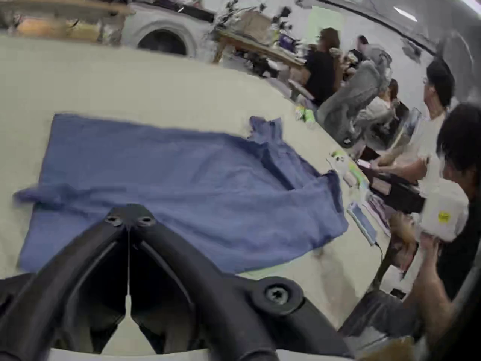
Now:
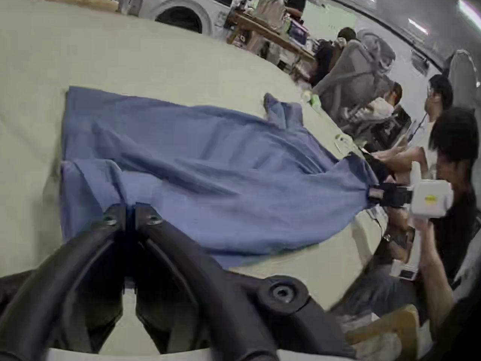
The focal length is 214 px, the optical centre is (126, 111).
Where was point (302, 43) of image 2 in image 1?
[291, 50]
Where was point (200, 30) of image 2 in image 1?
[184, 51]
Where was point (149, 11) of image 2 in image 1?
[131, 36]
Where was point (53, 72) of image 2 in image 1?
[13, 136]
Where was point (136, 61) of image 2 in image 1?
[106, 108]
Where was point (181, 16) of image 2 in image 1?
[165, 36]
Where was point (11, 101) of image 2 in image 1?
out of view
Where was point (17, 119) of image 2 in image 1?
out of view
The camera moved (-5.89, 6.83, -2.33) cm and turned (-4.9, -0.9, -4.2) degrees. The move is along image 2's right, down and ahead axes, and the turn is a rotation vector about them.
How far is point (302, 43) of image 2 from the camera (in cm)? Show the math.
In image 1: (291, 50)
Lens distortion: too large to triangulate
Depth by eye ≈ 159.3 cm
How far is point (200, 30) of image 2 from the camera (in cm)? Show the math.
In image 1: (184, 51)
Lens distortion: too large to triangulate
Depth by eye ≈ 136.0 cm
